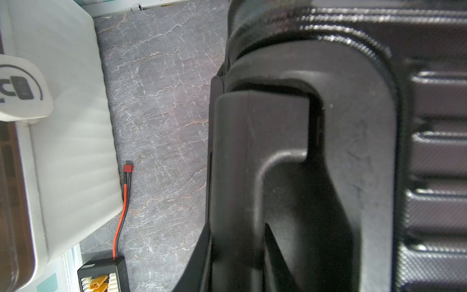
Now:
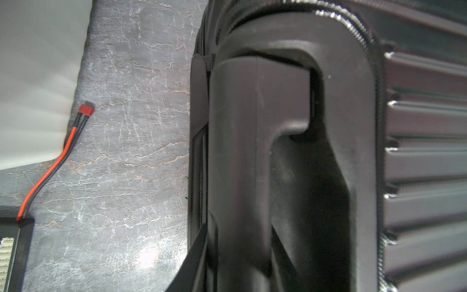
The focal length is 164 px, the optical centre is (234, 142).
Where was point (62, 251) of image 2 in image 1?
[147, 276]
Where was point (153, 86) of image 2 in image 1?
[168, 129]
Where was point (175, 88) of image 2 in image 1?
[185, 123]
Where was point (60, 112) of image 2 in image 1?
[111, 179]
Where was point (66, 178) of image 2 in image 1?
[133, 222]
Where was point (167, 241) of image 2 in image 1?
hidden
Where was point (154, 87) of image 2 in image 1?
[168, 129]
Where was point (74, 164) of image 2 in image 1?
[134, 210]
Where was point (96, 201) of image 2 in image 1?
[157, 235]
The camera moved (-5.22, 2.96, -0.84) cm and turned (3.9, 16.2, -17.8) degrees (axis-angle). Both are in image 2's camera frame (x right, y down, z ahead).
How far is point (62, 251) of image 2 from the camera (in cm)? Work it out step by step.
Same point in image 1: (147, 276)
Lens distortion: small, but non-square pixels can throw off triangulation
Depth ≈ 21.3 cm
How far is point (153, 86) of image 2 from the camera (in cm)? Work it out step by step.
Same point in image 1: (168, 129)
Lens distortion: small
With the camera's turn undone = (168, 129) rotated by (-3.9, -16.2, 17.8) degrees = (114, 108)
Shift in x = 114 − 153 = -39 px
Pixels from centre = 114 − 234 = -120 px
Depth = (focal length × move right − pixels from centre × move ahead) ÷ shift = (164 × (-5.22) − (-120) × (-0.84)) ÷ (-39) = (-856.08 − 100.8) ÷ (-39) = -956.88 ÷ (-39) = 24.5 cm
